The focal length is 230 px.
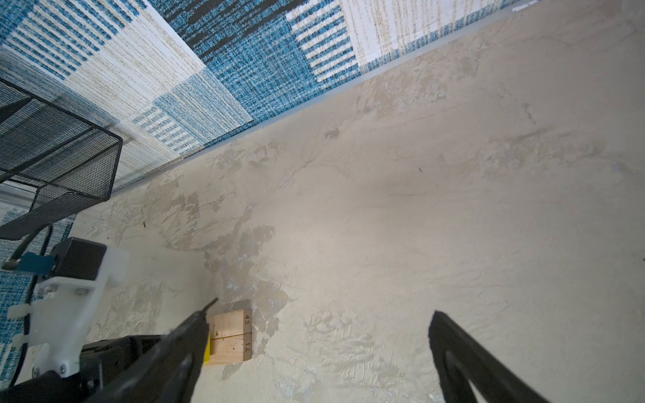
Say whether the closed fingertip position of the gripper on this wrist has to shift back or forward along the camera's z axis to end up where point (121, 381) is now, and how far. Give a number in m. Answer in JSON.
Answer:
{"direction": "back", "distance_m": 0.033}

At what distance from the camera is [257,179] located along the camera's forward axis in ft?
1.174

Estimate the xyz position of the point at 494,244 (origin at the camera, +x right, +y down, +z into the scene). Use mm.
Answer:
(156, 39, 202)

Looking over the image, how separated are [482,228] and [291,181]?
0.752 feet

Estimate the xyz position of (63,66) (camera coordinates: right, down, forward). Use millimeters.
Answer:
(-373, -182, 332)

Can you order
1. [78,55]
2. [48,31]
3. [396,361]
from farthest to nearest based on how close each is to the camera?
[78,55] → [48,31] → [396,361]

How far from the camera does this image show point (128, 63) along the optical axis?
33.6 centimetres

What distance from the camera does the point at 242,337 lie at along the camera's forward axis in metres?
0.257

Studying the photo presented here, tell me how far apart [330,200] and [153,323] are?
1.049 ft

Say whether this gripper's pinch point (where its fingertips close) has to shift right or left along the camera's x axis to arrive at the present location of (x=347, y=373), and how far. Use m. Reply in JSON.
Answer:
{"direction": "right", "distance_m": 0.028}

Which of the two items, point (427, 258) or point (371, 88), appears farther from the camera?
point (371, 88)

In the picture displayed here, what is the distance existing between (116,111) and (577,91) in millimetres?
638

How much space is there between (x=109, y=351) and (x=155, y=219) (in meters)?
0.333

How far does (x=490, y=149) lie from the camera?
0.231 m

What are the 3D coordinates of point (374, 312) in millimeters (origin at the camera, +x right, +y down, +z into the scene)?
(55, 104, 222)

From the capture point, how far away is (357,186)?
28.0 centimetres

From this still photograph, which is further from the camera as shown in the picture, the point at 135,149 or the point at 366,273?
the point at 135,149

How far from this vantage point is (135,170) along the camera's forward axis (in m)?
0.532

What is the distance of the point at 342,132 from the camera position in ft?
1.050

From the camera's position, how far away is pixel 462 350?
74 millimetres

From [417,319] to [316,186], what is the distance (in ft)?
0.587

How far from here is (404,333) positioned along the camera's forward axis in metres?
0.205

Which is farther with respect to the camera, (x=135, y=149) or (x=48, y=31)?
(x=135, y=149)

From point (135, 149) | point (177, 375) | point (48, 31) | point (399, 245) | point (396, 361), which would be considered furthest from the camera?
point (135, 149)

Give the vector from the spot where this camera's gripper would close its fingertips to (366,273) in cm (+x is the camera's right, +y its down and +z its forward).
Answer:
(5.1, 2.3, 14.4)

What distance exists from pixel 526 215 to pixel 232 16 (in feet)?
1.278

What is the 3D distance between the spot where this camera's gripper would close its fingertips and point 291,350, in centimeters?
18.2
